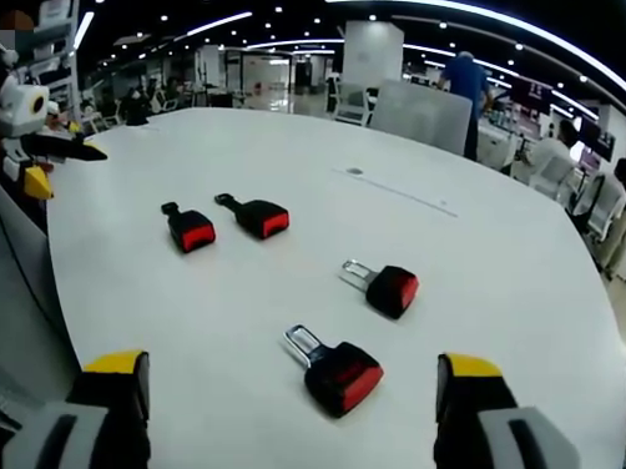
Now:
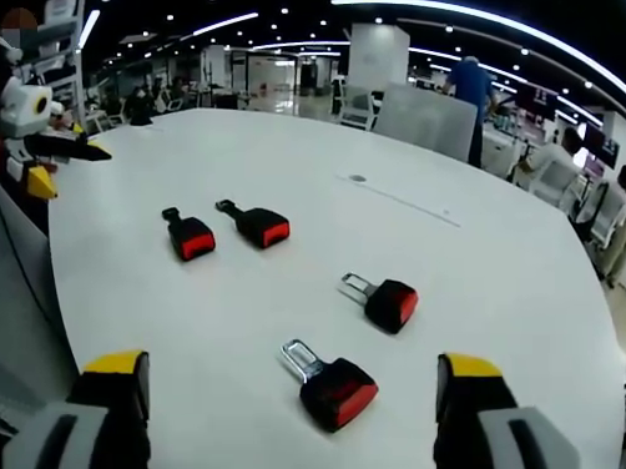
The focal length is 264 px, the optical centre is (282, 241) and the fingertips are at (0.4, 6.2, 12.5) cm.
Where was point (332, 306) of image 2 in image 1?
[333, 292]
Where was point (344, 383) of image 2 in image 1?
[349, 367]
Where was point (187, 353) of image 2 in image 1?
[189, 344]
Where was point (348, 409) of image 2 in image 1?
[354, 393]
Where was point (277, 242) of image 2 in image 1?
[276, 232]
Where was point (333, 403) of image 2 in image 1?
[338, 386]
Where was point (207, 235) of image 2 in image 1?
[207, 226]
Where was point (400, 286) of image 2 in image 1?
[401, 271]
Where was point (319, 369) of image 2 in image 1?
[323, 354]
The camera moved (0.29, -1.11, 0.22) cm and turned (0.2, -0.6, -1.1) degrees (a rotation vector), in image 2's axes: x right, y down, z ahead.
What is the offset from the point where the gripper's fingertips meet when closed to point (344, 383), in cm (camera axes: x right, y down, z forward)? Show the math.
Same point in image 1: (349, 367)
Lens distortion: too large to triangulate
Estimated depth ≈ 17.1 cm
Right of the camera ≈ 4.6 cm
Down from the camera ≈ 10.5 cm
From the fingertips = (right, down, depth) − fingertips = (4.6, 10.5, 17.1) − (0.4, 6.2, 12.5) = (4.2, 4.3, 4.6) cm
Between the fingers? no
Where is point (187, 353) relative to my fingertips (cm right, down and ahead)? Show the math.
Same point in image 1: (189, 344)
Lens distortion: too large to triangulate
Estimated depth ≈ 21.6 cm
Right of the camera ≈ -8.7 cm
Down from the camera ≈ 10.3 cm
From the fingertips = (right, down, depth) − fingertips = (-8.7, 10.3, 21.6) − (0.4, 6.2, 12.5) = (-9.1, 4.1, 9.1) cm
Between the fingers? no
